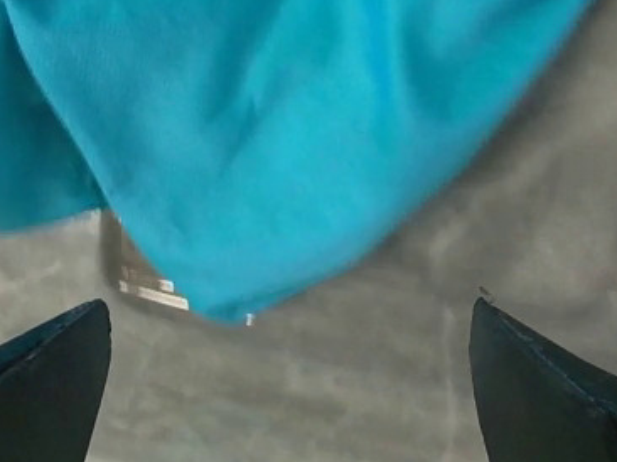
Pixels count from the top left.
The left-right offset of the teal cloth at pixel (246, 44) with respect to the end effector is 0.016 m left.
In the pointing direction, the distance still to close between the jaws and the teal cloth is 0.108 m.
